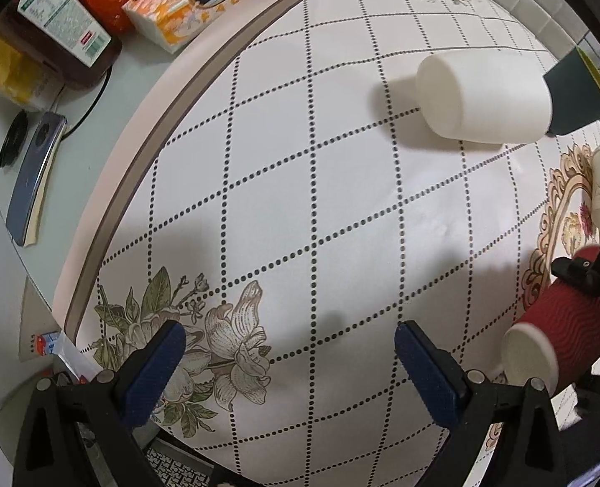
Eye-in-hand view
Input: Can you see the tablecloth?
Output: Yes.
